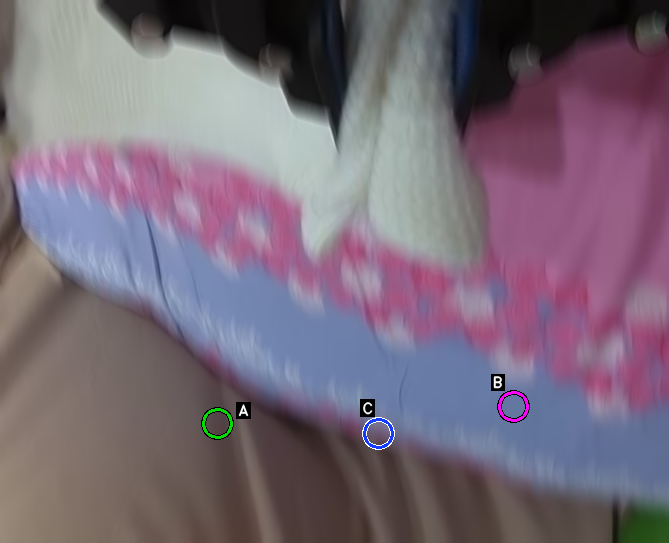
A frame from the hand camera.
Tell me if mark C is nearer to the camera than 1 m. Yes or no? Yes.
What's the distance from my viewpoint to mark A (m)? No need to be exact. 0.54 m.
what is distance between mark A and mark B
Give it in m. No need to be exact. 0.38 m.
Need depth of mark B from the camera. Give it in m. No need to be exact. 0.33 m.
